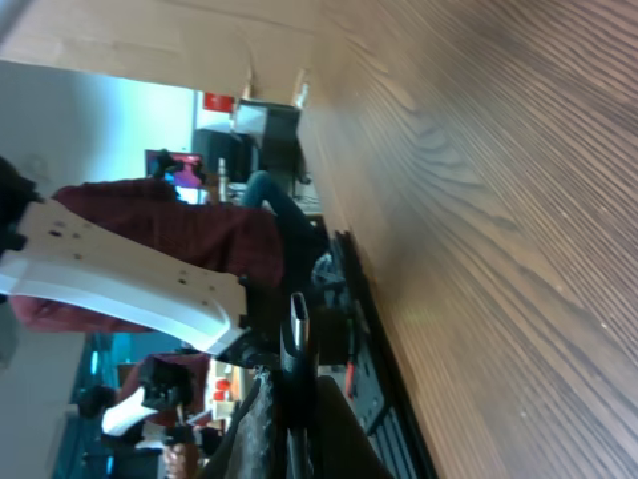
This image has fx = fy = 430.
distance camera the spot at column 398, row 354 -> about 421 millimetres
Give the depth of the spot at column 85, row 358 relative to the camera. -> about 3189 millimetres
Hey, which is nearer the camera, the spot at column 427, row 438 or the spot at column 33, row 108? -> the spot at column 427, row 438
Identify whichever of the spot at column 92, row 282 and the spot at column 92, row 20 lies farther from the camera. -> the spot at column 92, row 20
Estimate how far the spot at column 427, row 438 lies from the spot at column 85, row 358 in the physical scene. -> about 3453 millimetres
